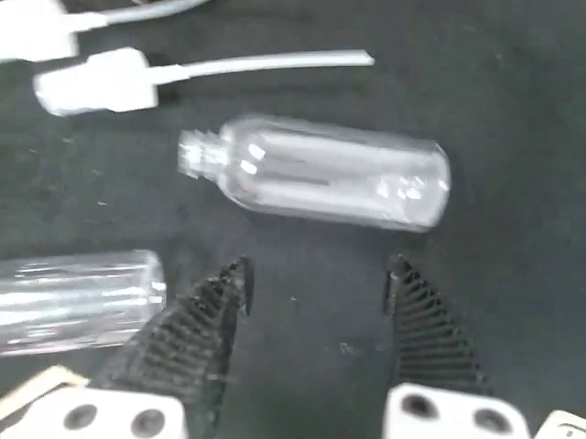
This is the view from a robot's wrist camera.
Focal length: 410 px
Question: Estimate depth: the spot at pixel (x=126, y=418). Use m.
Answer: 0.073 metres from the camera.

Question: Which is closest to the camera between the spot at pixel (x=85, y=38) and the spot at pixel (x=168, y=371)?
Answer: Should be the spot at pixel (x=168, y=371).

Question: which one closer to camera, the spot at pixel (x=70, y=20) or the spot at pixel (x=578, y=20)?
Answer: The spot at pixel (x=70, y=20) sits closer.

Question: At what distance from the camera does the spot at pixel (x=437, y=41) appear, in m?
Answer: Somewhere near 0.201 metres.

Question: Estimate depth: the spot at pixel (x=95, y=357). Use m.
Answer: Approximately 0.208 metres.

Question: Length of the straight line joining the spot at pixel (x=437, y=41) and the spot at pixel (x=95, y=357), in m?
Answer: About 0.228 metres.

